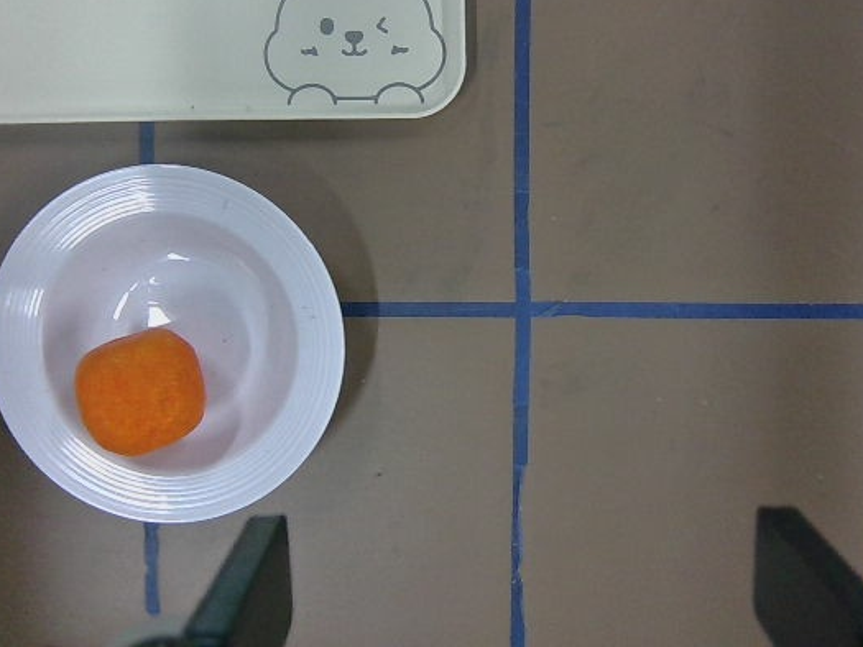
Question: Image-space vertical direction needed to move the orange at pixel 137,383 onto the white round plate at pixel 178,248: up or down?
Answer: up

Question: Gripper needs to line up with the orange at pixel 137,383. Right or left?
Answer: left

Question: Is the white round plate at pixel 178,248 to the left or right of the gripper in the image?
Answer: left

